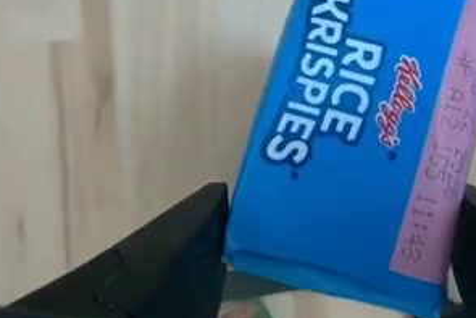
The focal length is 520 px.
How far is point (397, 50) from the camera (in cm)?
10.1
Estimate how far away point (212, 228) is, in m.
0.089
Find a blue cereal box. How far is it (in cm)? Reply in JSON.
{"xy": [373, 104], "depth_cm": 9.9}
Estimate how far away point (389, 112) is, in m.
0.099
